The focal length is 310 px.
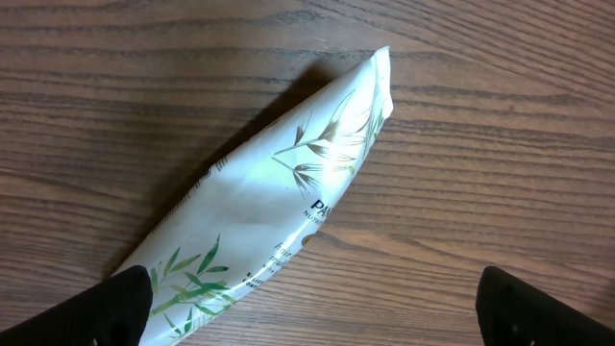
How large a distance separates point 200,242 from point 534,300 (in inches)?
5.23

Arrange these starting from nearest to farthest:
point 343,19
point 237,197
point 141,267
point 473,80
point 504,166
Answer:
1. point 141,267
2. point 237,197
3. point 343,19
4. point 473,80
5. point 504,166

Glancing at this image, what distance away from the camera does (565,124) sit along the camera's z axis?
0.21m

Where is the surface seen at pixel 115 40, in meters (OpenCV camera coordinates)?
(-0.097, -0.067, 0.156)

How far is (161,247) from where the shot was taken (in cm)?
16.0

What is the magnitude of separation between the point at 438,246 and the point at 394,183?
6.3 cm

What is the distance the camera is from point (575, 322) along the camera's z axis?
0.203 ft

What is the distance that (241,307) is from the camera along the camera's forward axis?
8.33 inches

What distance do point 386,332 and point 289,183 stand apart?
16.9 centimetres

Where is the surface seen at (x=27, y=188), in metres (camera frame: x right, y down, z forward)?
(-0.154, 0.008, 0.168)

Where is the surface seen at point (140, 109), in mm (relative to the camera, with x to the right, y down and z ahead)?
(-90, -35, 166)

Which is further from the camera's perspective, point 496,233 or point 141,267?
point 496,233

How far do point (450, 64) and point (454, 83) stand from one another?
0.01 m

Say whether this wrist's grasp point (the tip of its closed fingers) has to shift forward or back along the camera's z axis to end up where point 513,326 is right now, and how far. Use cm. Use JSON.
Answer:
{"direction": "back", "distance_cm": 1.9}

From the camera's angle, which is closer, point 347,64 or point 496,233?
point 347,64

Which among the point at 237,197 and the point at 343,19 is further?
the point at 343,19

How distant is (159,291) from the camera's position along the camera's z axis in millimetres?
152

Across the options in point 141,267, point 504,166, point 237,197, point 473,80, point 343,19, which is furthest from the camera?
point 504,166

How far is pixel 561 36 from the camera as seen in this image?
194 mm

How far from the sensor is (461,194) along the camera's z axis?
0.22 meters

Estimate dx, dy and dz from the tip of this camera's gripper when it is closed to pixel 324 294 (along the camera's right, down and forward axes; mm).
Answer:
(12, 51, 125)

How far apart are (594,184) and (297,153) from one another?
0.24 meters

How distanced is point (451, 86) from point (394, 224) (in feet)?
0.31

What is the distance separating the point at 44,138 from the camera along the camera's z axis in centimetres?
16.3

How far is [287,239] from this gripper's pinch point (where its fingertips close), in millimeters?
51

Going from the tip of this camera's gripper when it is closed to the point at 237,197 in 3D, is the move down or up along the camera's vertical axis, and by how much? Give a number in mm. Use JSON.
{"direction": "up", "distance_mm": 23}

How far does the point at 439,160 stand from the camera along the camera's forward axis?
20.5 centimetres
